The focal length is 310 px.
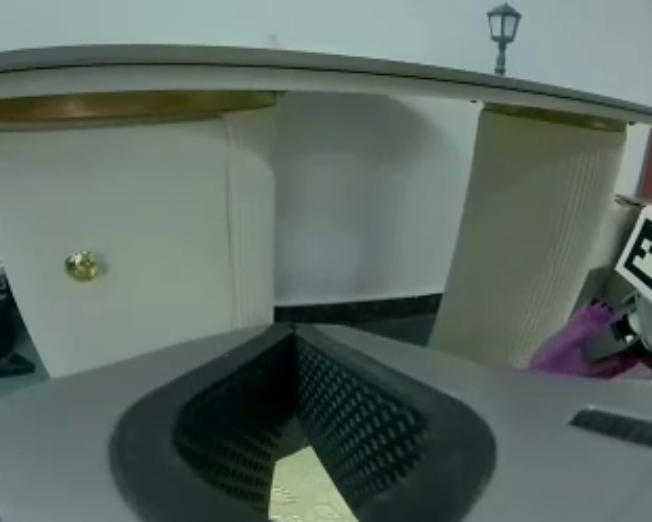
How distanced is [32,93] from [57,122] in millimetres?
61

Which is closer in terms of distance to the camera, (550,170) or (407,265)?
(550,170)

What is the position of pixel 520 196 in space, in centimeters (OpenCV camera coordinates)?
(33.6, -9.5, 49.7)

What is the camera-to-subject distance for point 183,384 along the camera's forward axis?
0.252 ft

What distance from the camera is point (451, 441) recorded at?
0.201 feet

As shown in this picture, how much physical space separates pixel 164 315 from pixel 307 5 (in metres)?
0.70

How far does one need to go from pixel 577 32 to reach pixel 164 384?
4.284ft

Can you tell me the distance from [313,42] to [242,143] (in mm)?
512

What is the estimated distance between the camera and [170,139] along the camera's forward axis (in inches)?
8.65

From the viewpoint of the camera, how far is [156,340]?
312mm

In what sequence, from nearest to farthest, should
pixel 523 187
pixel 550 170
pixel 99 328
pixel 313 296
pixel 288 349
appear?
pixel 288 349 < pixel 99 328 < pixel 550 170 < pixel 523 187 < pixel 313 296

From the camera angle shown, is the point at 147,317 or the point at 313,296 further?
the point at 313,296

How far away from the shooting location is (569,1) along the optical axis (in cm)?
65.2

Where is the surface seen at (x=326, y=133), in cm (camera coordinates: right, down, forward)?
(0.3, -31.6, 74.0)

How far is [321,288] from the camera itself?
98.4 cm

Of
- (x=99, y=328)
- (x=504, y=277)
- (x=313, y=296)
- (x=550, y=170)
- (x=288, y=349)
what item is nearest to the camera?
(x=288, y=349)

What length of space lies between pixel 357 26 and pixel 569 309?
785 mm

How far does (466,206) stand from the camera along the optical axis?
25.15 inches

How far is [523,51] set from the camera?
28.08 inches

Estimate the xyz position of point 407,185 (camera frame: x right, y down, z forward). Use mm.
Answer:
(233, -205, 863)

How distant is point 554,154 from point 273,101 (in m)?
0.44

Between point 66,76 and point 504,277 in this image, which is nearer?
point 66,76

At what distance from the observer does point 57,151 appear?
0.597 ft
